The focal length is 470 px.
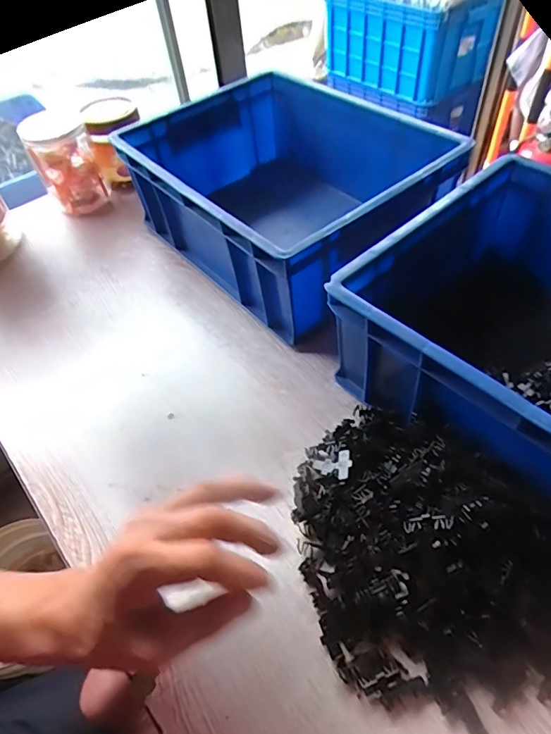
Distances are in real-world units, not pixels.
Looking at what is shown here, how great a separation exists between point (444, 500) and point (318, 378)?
0.601 feet

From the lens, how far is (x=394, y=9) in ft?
5.42

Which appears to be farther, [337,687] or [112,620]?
[337,687]

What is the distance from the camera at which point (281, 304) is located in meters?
0.48

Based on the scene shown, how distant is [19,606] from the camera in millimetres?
299

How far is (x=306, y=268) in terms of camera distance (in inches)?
16.76

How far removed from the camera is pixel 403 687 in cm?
30.2

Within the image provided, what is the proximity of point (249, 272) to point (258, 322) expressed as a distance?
6.0 cm

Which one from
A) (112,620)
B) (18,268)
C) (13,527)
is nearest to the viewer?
(112,620)

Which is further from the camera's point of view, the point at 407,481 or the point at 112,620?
the point at 407,481

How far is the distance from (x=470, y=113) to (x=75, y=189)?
1911 mm

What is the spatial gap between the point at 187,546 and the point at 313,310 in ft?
0.95

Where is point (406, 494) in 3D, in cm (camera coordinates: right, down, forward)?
(9.7, 9.4, 34.6)

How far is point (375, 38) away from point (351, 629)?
2.06 metres

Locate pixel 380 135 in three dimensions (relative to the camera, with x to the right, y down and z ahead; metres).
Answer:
(0.121, -0.268, 0.540)

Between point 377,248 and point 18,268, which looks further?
point 18,268

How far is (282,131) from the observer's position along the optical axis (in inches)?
27.25

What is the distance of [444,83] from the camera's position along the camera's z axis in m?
1.79

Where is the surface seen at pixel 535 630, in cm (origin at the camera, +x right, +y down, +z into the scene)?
(17.4, 17.7, 31.3)

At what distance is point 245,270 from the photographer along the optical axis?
1.628 feet

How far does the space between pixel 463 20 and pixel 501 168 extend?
161.4 cm

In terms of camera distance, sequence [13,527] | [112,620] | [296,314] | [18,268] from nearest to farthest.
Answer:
[112,620] → [296,314] → [18,268] → [13,527]

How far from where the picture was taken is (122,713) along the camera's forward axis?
17.53 inches
